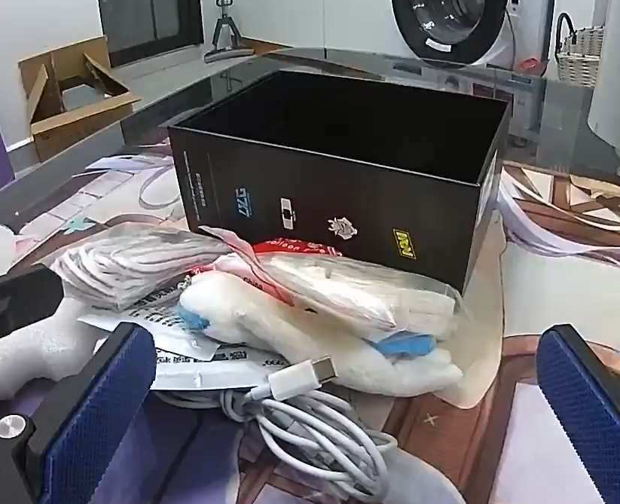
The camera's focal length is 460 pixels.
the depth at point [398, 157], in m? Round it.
Approx. 0.31 m.

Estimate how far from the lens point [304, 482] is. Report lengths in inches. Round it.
Approx. 6 in.

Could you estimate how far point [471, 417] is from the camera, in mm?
Approx. 178 mm.

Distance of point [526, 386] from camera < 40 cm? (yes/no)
Yes.

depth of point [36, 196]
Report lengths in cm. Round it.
Approx. 36 cm.

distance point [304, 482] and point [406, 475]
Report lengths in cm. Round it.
Approx. 4 cm.

